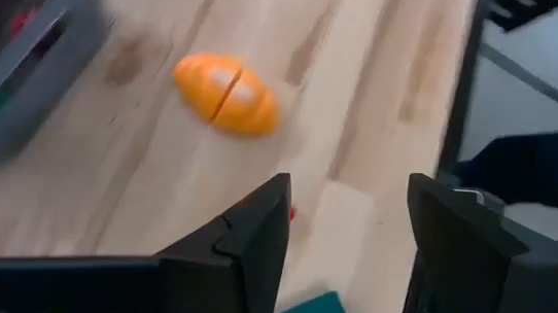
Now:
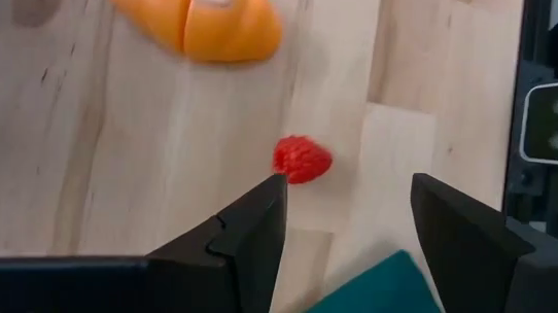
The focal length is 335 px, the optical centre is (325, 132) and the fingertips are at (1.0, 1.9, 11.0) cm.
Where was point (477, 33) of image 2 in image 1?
[411, 145]
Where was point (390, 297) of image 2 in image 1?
out of view
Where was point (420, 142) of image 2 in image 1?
[359, 214]
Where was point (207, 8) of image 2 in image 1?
[238, 102]
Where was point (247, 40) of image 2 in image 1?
[256, 124]
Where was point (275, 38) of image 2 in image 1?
[273, 125]
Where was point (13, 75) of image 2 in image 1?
[93, 115]
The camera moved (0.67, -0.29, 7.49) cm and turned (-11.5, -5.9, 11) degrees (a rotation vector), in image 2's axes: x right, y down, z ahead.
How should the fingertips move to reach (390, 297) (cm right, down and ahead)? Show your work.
Match in image 1: out of view, so can't triangulate
Depth ≈ 16.2 cm
Right of the camera = (x - centre x) × depth / focal length = (390 - 325) × 16.2 / 335 = 3.1 cm
Down from the camera = (y - centre y) × depth / focal length = (297 - 132) × 16.2 / 335 = 8.0 cm
From the fingertips = (right, down, depth) - fingertips = (3.1, 8.0, 16.2) - (1.0, 1.9, 11.0) = (2.1, 6.1, 5.2) cm
If I closed now, would that point be between the fingertips? no
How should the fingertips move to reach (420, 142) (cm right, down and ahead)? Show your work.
Match in image 1: (359, 214)
Lens distortion: small
Corrected for the turn = (359, 214) rotated by (11.5, 5.9, -11) degrees = (401, 135)
Disparity in x = 401 - 420 = -19 px
Pixels from centre = 401 - 325 = 76 px
Depth = (focal length × move right - pixels from centre × move ahead) / disparity = (335 × 0.67 - 76 × 7.49) / (-19) = (224.45 - 569.24) / (-19) = -344.79 / (-19) = 18.1 cm
Right of the camera = (x - centre x) × depth / focal length = (420 - 325) × 18.1 / 335 = 5.1 cm
Down from the camera = (y - centre y) × depth / focal length = (142 - 132) × 18.1 / 335 = 0.5 cm
From the fingertips = (right, down, depth) - fingertips = (5.1, 0.5, 18.1) - (1.0, 1.9, 11.0) = (4.1, -1.4, 7.1) cm
If I closed now, would that point be between the fingertips? no
